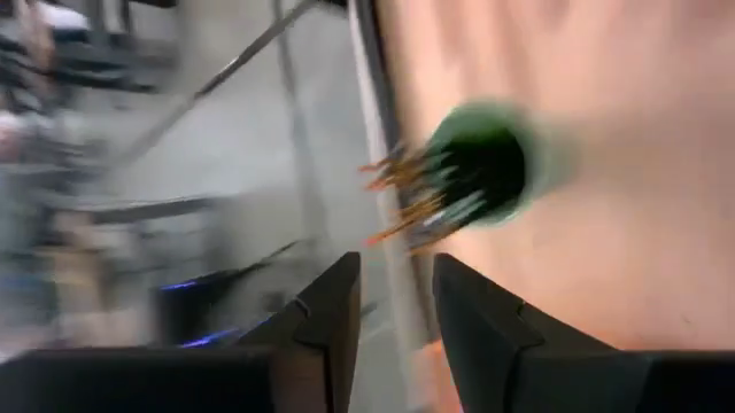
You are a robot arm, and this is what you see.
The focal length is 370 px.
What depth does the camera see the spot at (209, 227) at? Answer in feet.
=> About 9.7 ft
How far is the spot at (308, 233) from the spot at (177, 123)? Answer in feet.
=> About 6.5 ft
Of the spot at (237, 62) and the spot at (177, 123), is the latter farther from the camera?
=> Yes
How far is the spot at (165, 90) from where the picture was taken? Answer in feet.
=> About 10.8 ft
